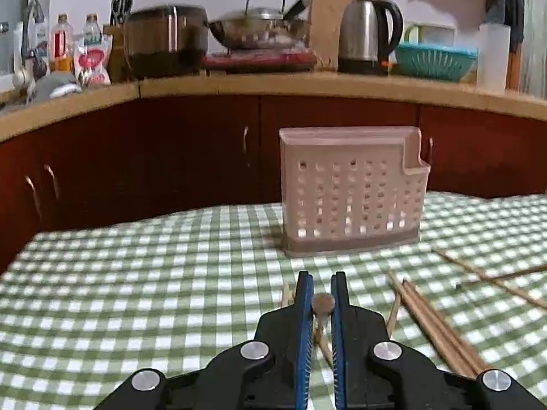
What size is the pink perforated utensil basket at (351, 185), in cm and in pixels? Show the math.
Physical size ~ 15.7 cm
Edge pixels: (353, 127), (358, 249)
Size in pixels = sqrt((358 - 353)**2 + (249 - 127)**2) = 122 px
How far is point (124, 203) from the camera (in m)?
0.819
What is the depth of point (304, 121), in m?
0.796
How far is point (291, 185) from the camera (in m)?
0.391
